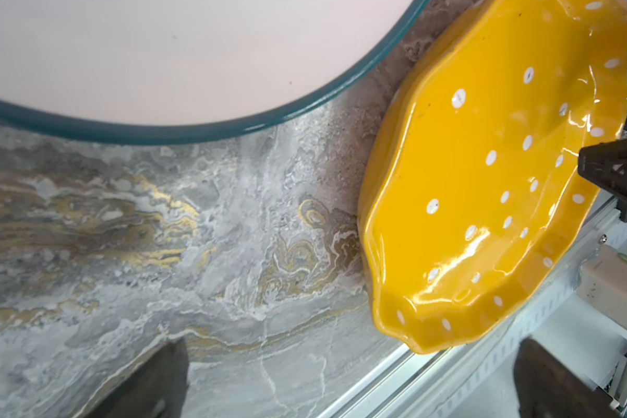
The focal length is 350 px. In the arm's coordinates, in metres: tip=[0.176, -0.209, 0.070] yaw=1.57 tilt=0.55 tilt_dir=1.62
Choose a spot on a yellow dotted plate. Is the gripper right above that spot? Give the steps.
Yellow dotted plate: pixel (474, 202)
Spot straight below the gripper: (273, 235)
Offset right in the image ≈ 0.108 m
Offset up in the image ≈ -0.015 m (measured in the arm's xy plane; from this camera angle, the point appears above the landing spot)
Image right, in the arm's axes = (cos(yaw), sin(yaw)) = (cos(1.57), sin(1.57)) = (0.001, 1.000)
Image up, in the arm's axes = (-sin(yaw), cos(yaw)) = (-1.000, 0.001)
Move = offset right * image right + offset up * image up = 0.108 * (0.001, 1.000) + (-0.015) * (-1.000, 0.001) = (0.015, 0.108) m
Goal = tip + move = (0.176, -0.209) + (0.015, 0.108) = (0.191, -0.101) m
Distance to move = sqrt(0.015^2 + 0.108^2) = 0.109 m
Lined up (within 0.02 m)? 0.109 >= 0.02, so no
